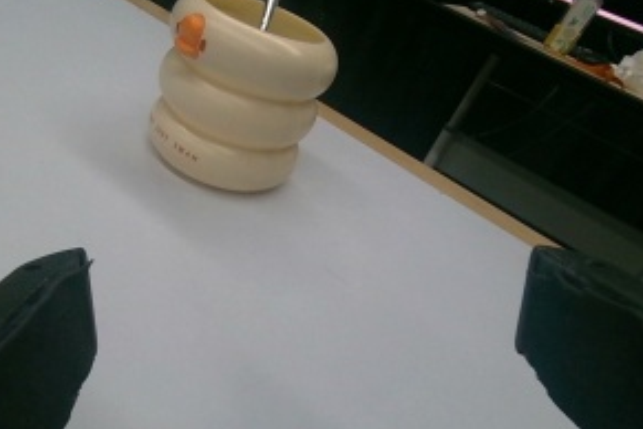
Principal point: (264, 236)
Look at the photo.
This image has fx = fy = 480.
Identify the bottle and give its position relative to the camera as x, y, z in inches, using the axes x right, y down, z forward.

29.3, -21.2, 44.5

